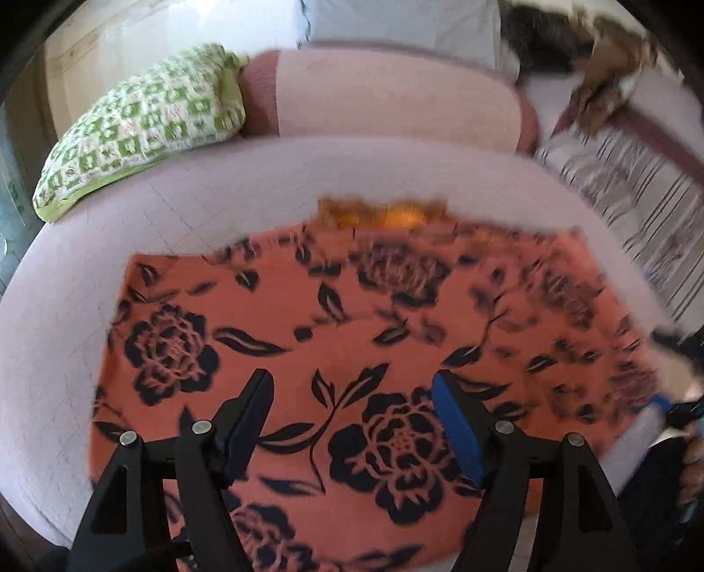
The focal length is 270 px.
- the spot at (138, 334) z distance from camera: 14.8 cm
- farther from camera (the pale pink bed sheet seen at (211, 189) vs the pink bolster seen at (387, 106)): the pink bolster
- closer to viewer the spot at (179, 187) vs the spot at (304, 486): the spot at (304, 486)
